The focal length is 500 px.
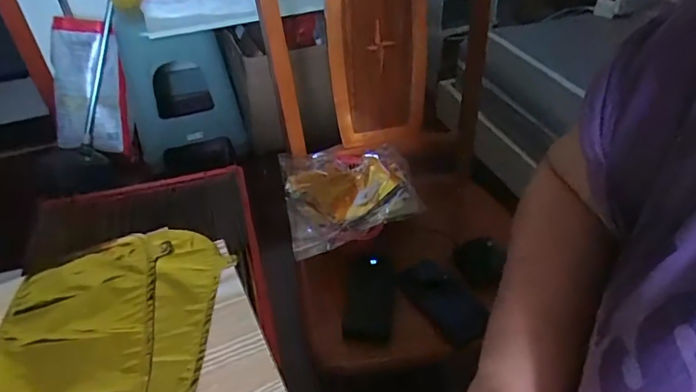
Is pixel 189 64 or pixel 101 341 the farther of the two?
pixel 189 64

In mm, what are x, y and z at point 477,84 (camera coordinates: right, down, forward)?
(294, -254, 1126)

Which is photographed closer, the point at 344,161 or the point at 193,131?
the point at 344,161

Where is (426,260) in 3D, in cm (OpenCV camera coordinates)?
(13.9, 11.4, 87.6)

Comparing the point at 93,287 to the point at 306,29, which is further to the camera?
the point at 306,29

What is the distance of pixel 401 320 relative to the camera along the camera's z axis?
2.577ft

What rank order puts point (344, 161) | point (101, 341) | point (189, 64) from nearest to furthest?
1. point (101, 341)
2. point (344, 161)
3. point (189, 64)

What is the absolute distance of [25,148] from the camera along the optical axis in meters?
1.862

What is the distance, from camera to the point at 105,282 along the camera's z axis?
418mm

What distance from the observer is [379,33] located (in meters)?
1.033

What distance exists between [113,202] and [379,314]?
1.869ft

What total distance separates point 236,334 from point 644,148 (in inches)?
12.02

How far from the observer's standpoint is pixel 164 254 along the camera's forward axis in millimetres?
442

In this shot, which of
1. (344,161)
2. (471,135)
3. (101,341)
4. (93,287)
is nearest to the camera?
(101,341)

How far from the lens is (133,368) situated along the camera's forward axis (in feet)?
1.168

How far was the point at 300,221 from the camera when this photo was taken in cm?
83.6

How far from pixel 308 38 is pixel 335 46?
95.1 cm

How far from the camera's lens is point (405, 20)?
1077mm

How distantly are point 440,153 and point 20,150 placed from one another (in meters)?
1.620

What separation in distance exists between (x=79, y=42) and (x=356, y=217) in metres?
1.536

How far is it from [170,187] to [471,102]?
0.664 m

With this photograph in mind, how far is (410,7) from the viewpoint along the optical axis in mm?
1077

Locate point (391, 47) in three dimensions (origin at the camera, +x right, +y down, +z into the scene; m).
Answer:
(0.094, -0.322, 1.071)
